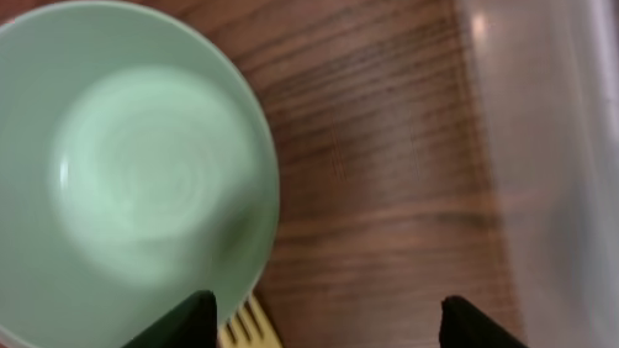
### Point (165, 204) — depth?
I'd say 0.178 m.

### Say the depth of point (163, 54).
I'd say 0.162 m.

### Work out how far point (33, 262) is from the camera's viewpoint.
It's 0.162 m away.

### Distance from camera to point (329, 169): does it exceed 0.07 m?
yes

